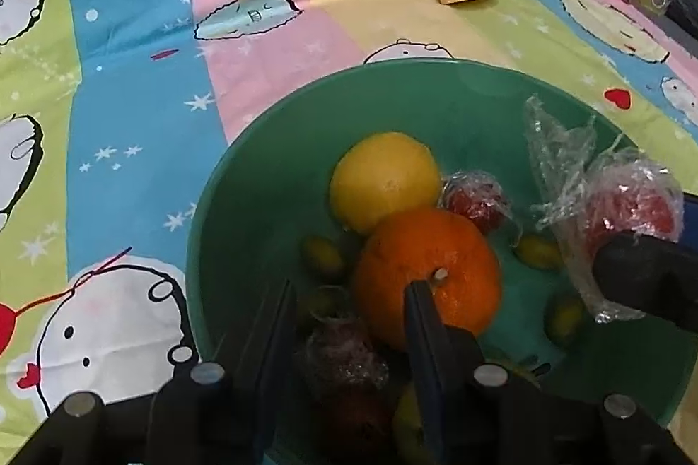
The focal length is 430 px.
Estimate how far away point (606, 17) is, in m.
0.462
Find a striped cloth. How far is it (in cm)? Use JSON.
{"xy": [2, 19], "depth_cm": 27.7}
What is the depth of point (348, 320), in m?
0.184
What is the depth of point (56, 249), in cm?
21.7
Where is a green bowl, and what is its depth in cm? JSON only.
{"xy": [242, 217], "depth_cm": 18.2}
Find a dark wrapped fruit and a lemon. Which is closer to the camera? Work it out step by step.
Dark wrapped fruit: pixel (345, 369), depth ≈ 16.9 cm
Lemon: pixel (384, 181), depth ≈ 20.6 cm
Depths: 16.9 < 20.6
Answer: dark wrapped fruit
